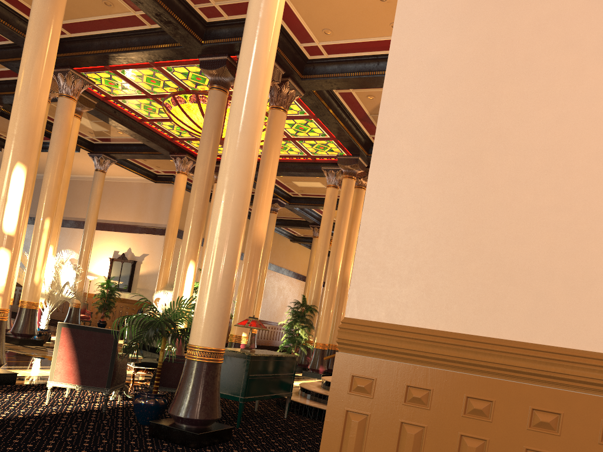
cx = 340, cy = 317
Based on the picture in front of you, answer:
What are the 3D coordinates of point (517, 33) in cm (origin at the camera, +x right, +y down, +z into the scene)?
(91, -151, 271)

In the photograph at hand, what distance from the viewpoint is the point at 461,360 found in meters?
2.64

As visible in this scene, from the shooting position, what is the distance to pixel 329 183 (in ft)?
48.1

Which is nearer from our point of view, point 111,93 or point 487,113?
point 487,113

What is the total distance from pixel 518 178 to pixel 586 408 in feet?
3.93

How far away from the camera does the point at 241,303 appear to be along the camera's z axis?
976 centimetres

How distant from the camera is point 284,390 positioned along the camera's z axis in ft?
22.2

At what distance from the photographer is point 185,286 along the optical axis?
9.32 meters

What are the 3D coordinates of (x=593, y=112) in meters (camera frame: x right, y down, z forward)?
(1.23, -1.01, 2.54)

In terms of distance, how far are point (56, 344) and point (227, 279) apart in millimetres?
2118

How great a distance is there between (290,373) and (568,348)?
4784 millimetres

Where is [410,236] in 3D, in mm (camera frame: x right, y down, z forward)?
(374, -447, 2828)

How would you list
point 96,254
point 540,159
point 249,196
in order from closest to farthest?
point 540,159, point 249,196, point 96,254

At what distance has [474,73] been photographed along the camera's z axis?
2.78 meters

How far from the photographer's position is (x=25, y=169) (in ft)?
20.5

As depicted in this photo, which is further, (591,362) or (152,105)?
(152,105)

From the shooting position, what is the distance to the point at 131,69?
1090 centimetres

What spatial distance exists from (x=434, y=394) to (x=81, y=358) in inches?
171

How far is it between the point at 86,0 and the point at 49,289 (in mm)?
5882

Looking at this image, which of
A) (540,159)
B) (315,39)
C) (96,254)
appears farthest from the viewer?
(96,254)

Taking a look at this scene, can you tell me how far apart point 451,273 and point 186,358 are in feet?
10.2

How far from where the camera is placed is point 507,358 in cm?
256

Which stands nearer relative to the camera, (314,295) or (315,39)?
(315,39)
